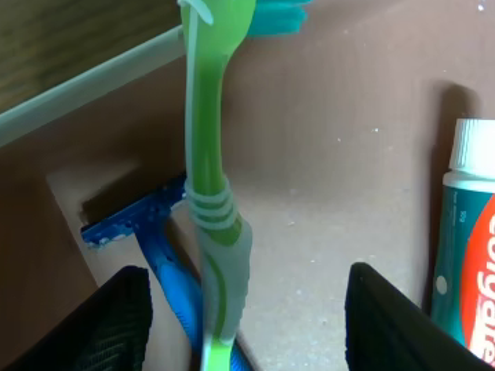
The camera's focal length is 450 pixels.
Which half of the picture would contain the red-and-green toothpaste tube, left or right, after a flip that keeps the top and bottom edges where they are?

left

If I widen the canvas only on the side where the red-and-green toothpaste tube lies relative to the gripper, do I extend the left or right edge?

right

